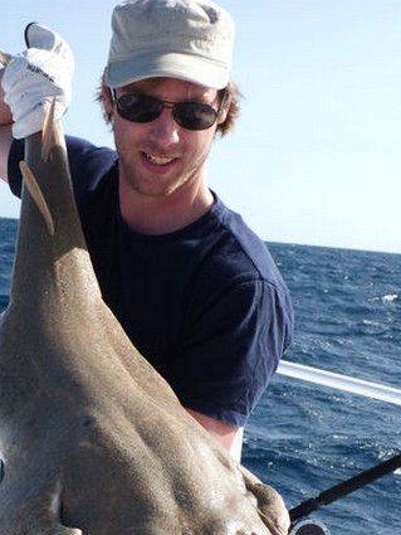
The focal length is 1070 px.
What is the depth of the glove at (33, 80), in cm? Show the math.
Edges: (37, 23), (23, 139)
True span: about 14.9 cm
Span in the image = sqrt((37 - 23)^2 + (139 - 23)^2) = 117 px
Distance = focal length * true span / span in the image = 1070 * 14.9 / 117 = 136.3 cm
